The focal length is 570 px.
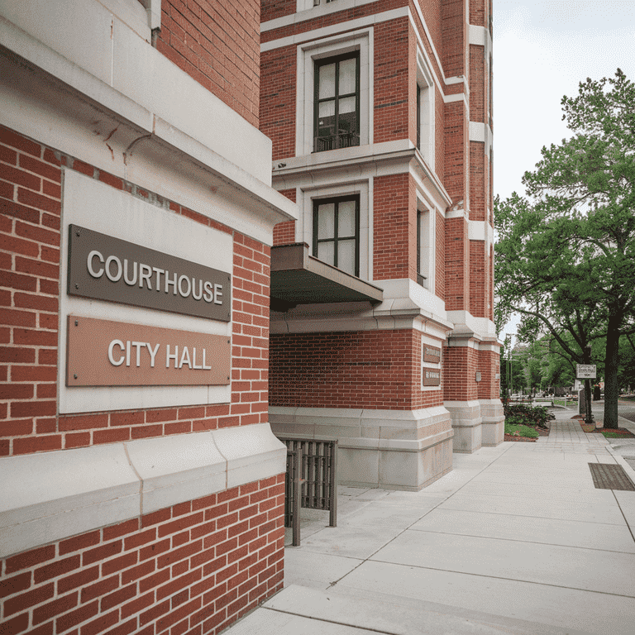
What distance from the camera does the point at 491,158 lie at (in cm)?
2225

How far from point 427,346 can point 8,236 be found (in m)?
10.0

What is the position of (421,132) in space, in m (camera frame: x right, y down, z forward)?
(2.48, -4.41, 13.61)

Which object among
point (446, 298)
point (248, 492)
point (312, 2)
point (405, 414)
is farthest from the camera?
point (446, 298)

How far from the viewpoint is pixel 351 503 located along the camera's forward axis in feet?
29.6

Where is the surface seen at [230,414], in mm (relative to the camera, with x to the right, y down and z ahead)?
(-674, 750, 4402)

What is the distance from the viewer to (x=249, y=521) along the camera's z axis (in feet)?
14.5

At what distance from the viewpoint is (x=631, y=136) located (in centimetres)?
2406

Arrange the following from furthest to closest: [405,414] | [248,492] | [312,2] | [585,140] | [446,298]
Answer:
[585,140], [446,298], [312,2], [405,414], [248,492]

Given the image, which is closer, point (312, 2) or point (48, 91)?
point (48, 91)

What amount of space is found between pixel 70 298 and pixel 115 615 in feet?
5.71

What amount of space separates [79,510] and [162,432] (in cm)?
83

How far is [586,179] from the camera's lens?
2412cm

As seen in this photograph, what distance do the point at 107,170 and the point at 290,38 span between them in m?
10.4

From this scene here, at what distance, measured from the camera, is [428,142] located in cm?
1359

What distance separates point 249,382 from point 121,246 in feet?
5.66

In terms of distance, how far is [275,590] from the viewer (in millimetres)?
4762

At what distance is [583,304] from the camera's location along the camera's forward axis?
81.6ft

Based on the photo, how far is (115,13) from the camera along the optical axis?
3.42 m

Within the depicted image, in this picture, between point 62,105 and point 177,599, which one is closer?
point 62,105

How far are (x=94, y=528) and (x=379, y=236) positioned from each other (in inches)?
349

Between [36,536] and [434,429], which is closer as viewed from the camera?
[36,536]

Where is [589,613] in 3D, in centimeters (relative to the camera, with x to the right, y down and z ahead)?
(225, 244, 470)
